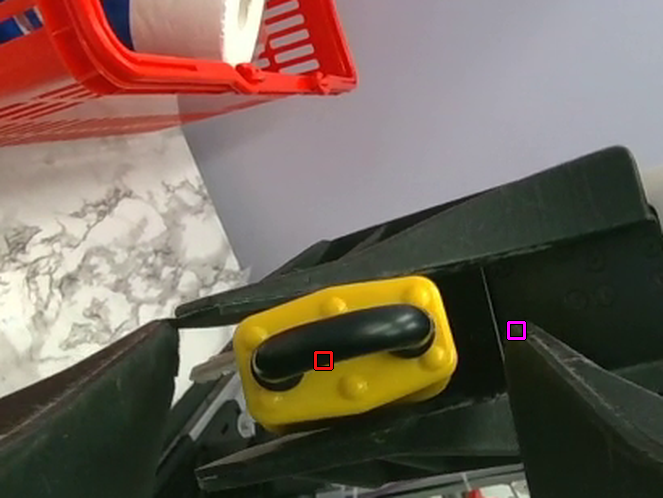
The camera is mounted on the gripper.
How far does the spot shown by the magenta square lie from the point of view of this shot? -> Approximately 13.1 centimetres.
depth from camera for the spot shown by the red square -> Approximately 11.7 centimetres.
